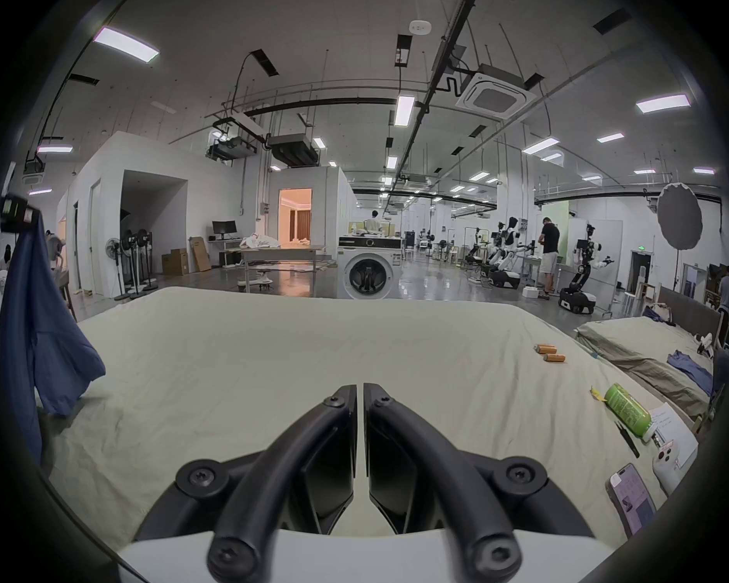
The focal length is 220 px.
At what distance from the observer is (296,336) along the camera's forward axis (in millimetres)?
598

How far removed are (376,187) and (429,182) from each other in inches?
84.53

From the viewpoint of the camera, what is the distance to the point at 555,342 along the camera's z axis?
0.555 meters

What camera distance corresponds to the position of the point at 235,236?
5.708 meters

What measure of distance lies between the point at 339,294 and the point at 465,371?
5.592ft

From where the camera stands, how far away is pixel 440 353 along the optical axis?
20.94 inches

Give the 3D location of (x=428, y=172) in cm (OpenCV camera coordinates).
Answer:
(264.5, -496.4, 807.5)

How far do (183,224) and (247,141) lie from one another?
300.3cm

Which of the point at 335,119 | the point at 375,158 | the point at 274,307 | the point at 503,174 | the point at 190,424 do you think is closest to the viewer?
the point at 190,424

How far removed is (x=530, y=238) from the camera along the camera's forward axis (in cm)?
552.1

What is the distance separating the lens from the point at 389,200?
24.714 feet

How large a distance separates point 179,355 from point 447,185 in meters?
9.254

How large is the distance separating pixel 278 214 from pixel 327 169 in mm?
2129

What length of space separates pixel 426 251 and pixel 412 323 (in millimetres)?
7181

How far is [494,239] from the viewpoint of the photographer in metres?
5.187

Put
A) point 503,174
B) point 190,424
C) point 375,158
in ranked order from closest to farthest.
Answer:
point 190,424 → point 503,174 → point 375,158

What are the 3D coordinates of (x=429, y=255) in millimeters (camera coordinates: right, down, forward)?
(2300, -1265, 7455)

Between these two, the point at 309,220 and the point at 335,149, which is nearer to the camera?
the point at 309,220

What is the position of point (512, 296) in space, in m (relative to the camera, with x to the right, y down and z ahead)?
(2.739, 0.094, 3.492)

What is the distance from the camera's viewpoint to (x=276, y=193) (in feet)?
20.850

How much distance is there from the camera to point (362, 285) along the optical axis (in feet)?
7.061

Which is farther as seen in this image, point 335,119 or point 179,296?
point 335,119
